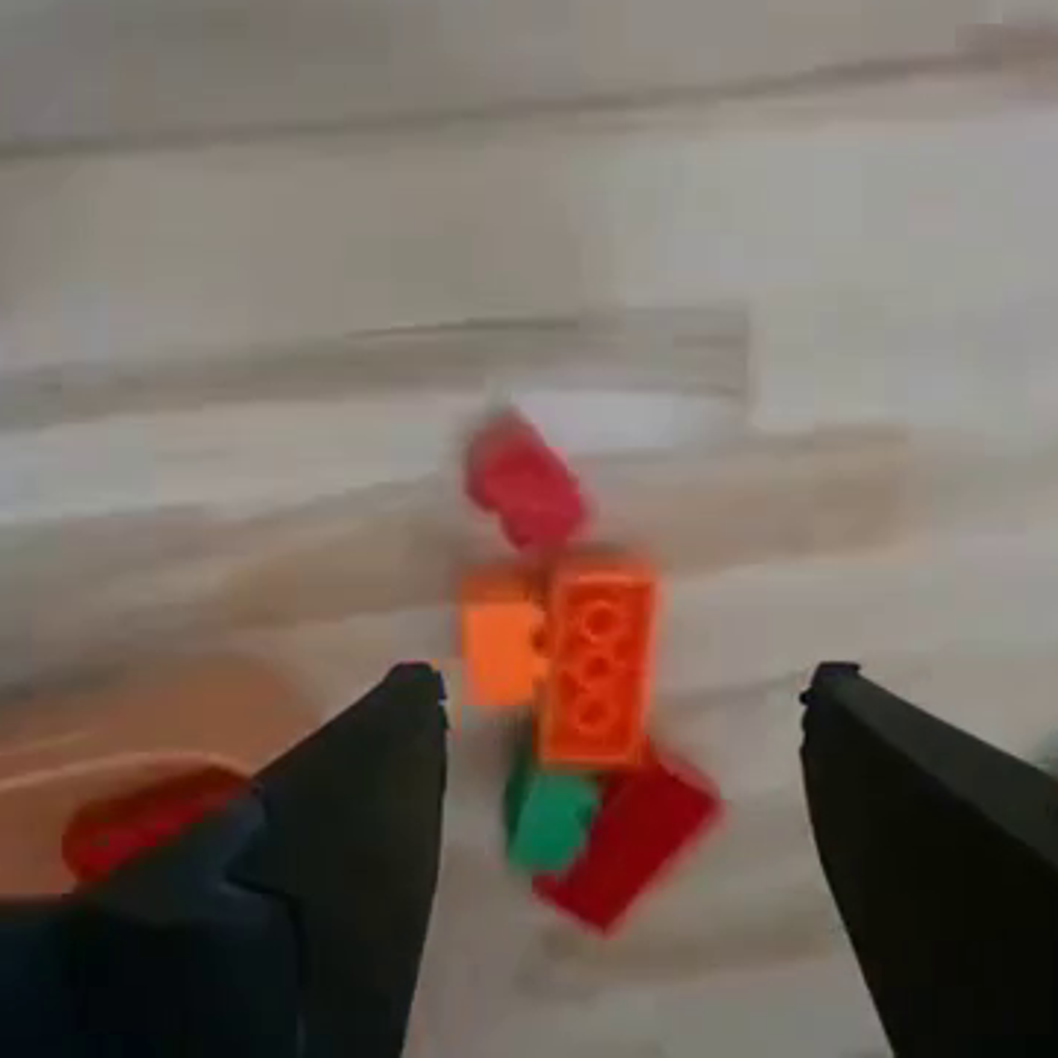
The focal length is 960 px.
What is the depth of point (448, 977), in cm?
35.5
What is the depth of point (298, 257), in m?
0.264
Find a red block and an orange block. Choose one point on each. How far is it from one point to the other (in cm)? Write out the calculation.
Red block: pixel (527, 477), depth ≈ 27.6 cm
Orange block: pixel (592, 653), depth ≈ 28.9 cm
Difference in the image plane ≈ 5.6 cm
Depth difference = 28.9 − 27.6 = 1.3 cm
Distance = √(difference in the image plane² + depth difference²) = √(5.6² + 1.3²) = 5.7 cm
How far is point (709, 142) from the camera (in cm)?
26.8
